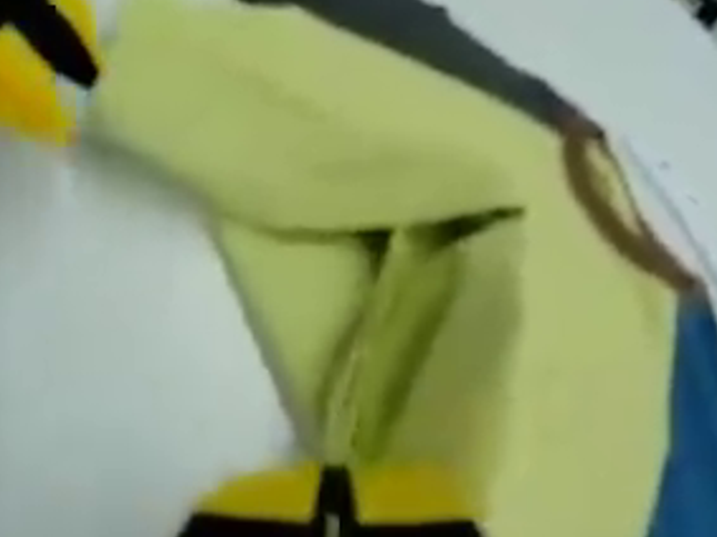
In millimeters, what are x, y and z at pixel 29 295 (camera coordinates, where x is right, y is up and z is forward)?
(-110, -11, 154)

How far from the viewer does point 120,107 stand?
209 millimetres

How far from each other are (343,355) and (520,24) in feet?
1.155

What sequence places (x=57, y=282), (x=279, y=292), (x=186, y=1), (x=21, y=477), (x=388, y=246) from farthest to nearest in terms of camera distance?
(x=186, y=1) → (x=388, y=246) → (x=279, y=292) → (x=57, y=282) → (x=21, y=477)

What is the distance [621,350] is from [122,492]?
0.213 m

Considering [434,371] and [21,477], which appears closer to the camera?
[21,477]

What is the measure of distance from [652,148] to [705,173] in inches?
2.91

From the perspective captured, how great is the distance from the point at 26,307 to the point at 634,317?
264mm

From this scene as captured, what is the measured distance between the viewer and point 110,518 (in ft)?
0.425

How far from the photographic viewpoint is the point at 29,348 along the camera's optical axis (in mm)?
145

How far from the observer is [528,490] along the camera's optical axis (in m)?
0.176

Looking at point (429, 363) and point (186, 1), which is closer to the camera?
point (429, 363)

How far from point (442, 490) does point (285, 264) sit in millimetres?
116

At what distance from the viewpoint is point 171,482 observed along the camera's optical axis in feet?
0.466

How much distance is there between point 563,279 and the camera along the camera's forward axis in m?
0.240

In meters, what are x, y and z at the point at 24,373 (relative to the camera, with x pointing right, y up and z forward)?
(-0.103, -0.036, 0.141)

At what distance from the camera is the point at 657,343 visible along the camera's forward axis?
0.240m

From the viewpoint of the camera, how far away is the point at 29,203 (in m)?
0.171

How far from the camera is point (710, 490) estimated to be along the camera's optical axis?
201 mm

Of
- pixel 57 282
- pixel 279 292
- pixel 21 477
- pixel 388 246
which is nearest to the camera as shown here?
pixel 21 477

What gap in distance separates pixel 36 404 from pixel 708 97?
0.679m

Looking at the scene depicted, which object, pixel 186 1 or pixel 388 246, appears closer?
pixel 388 246

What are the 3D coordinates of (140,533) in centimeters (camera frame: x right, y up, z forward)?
(-6.0, -7.8, 13.1)
